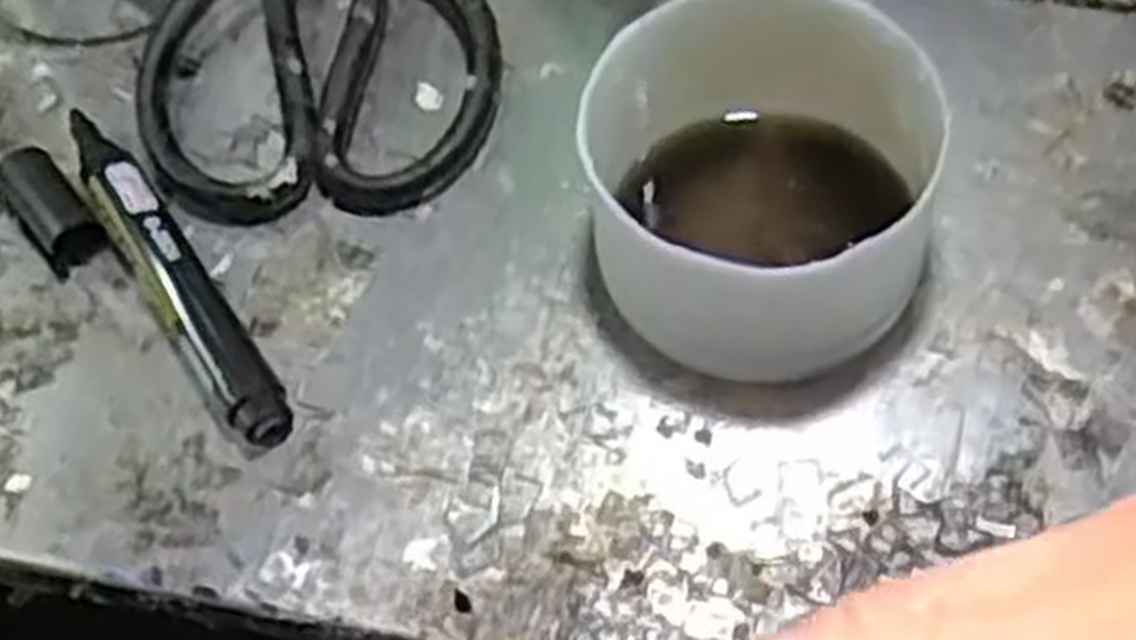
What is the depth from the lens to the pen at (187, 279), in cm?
37.8
